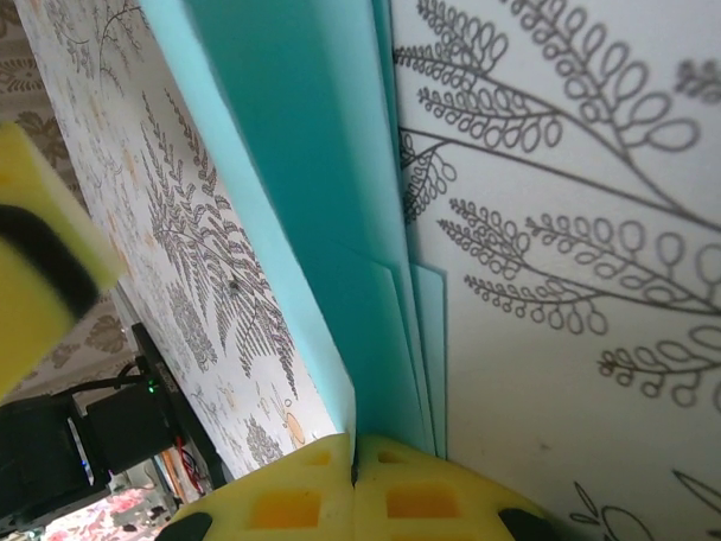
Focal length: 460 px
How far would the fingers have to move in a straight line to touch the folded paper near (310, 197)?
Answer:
Approximately 5.3 centimetres.
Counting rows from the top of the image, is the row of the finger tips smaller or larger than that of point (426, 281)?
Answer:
Larger.
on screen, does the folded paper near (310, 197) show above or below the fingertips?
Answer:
Above.
